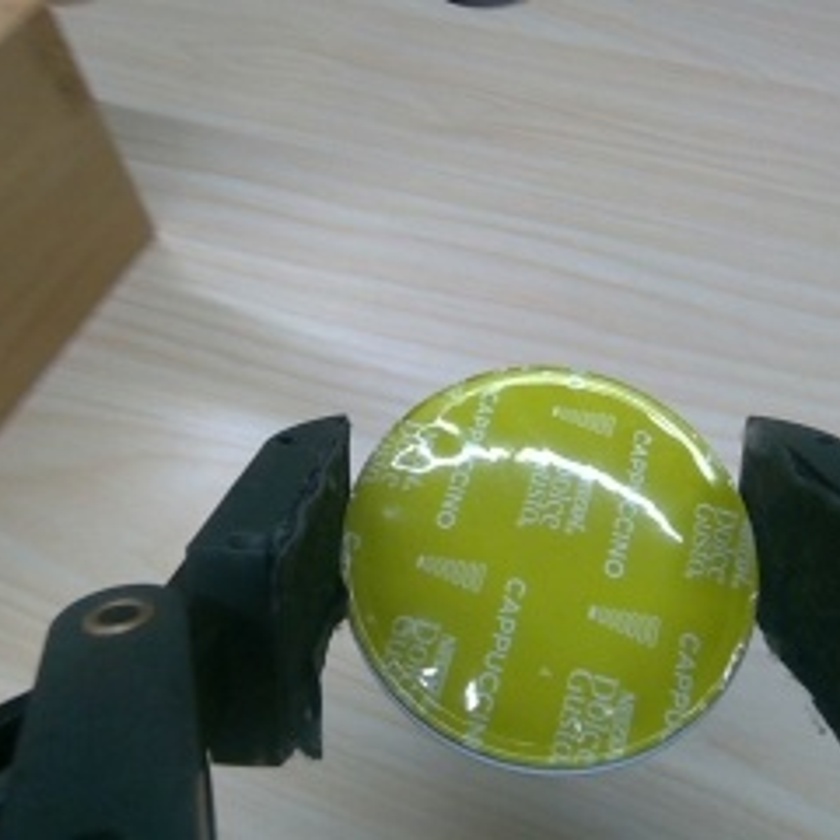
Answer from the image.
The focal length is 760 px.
How wide is the yellow-lidded cappuccino capsule where the fingers would close on it (centimeters)? Leave out the unit.
4.6

